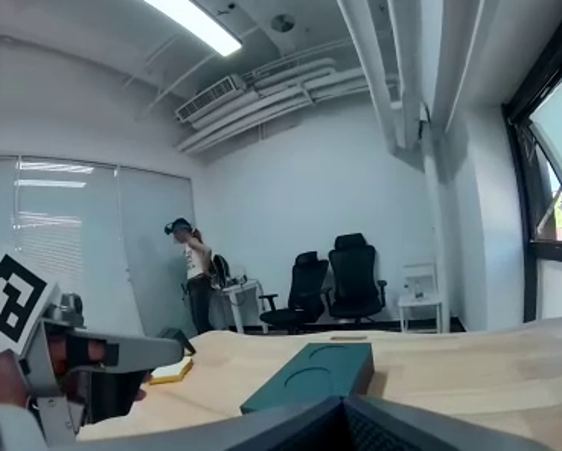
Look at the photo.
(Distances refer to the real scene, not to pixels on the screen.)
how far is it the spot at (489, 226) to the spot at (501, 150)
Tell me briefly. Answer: Roughly 1.6 ft in a straight line.
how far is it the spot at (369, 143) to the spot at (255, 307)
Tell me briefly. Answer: Roughly 8.3 ft in a straight line.
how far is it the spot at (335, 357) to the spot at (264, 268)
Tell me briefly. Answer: Roughly 9.0 ft in a straight line.
